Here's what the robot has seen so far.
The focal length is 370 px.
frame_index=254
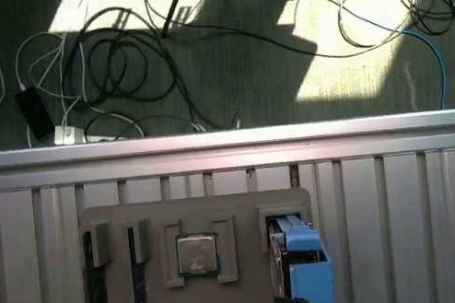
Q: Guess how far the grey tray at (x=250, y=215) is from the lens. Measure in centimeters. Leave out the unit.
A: 32.6
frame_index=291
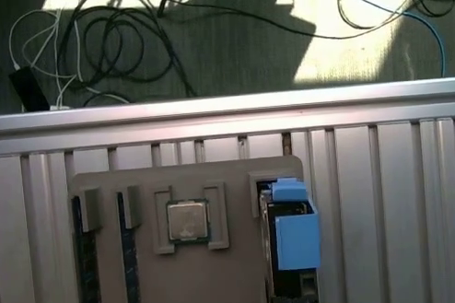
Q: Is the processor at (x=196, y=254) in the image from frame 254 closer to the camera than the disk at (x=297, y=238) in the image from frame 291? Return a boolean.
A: false
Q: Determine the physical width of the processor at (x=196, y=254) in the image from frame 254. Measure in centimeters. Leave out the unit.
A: 3.5
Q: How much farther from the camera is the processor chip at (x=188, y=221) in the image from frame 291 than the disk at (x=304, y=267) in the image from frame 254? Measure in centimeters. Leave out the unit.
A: 13.5
